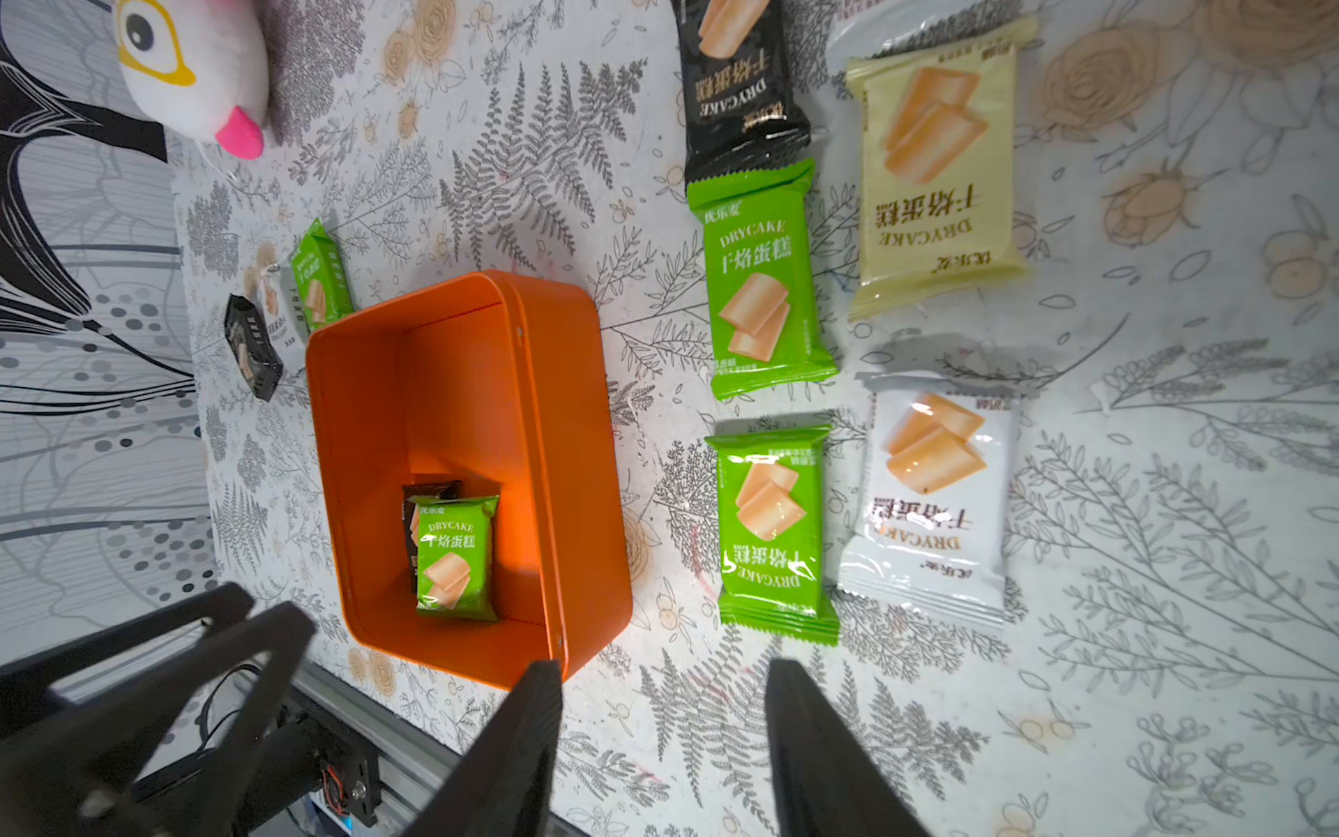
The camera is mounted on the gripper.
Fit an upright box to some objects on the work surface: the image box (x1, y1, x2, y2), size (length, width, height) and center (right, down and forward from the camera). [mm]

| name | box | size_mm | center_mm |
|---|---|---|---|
| white snack packet | [838, 375, 1018, 626] | [79, 52, 18] | [92, 26, 170] |

